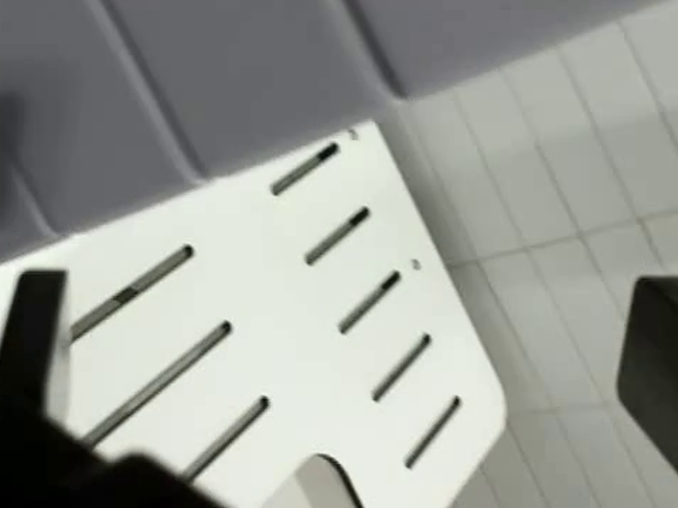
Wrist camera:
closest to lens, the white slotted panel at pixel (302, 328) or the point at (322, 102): The point at (322, 102)
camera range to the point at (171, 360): 1.03 m
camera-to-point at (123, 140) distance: 0.32 m
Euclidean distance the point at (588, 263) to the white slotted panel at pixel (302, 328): 0.48 m
